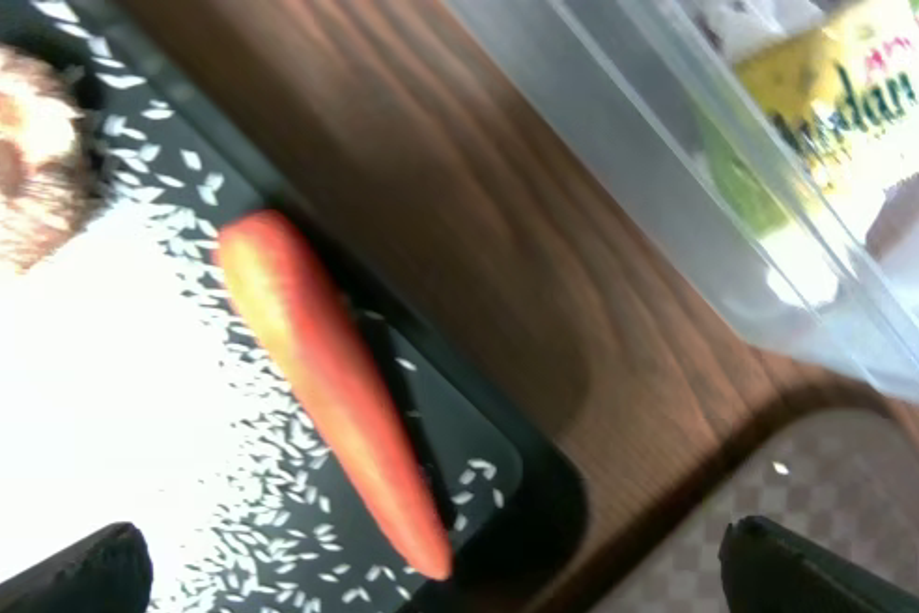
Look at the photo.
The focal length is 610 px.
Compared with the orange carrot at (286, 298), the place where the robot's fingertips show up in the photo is lower.
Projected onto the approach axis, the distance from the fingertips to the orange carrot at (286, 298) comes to 0.096 metres.
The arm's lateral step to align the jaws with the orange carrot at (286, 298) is 0.044 metres left.
